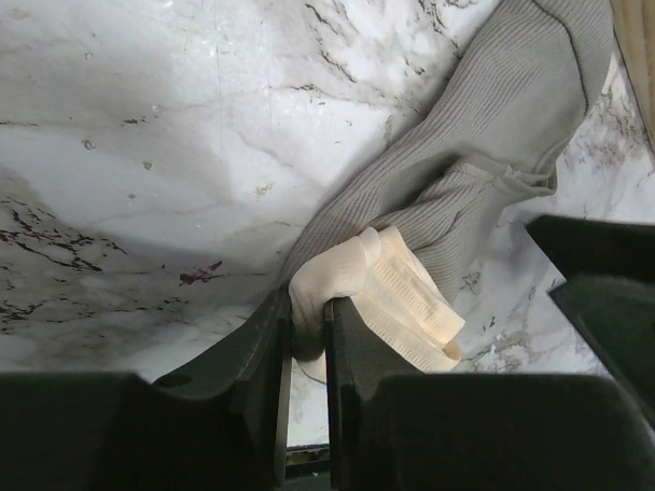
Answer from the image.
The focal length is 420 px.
What is the distance between the camera and pixel 9,172?
=> ~0.096 m
How far off is pixel 261,156 from pixel 485,146?
=> ~0.103 m
Let me know the depth of pixel 305,417.
=> ~0.204 m
Need to know if pixel 468,261 is further from the camera than pixel 171,54. Answer yes or no.
=> Yes
